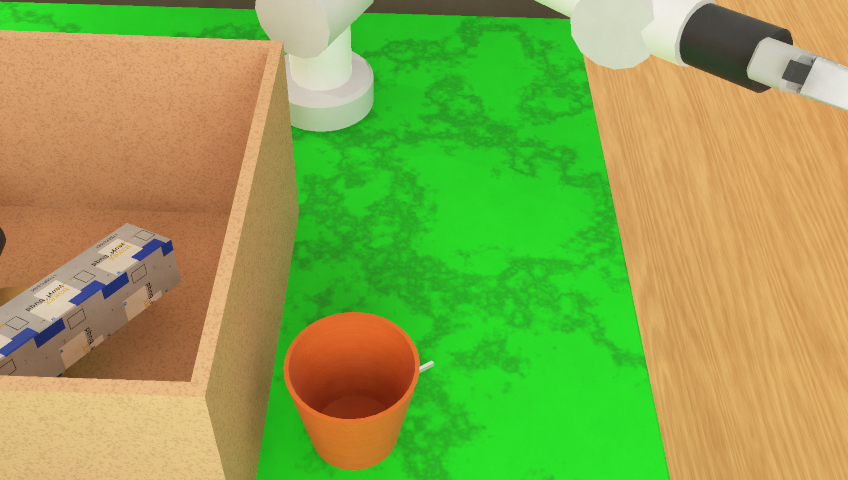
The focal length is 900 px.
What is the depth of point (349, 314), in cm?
59.0
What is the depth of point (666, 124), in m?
2.069
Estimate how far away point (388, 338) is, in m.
0.593
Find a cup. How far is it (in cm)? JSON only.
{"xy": [352, 386], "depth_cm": 62.8}
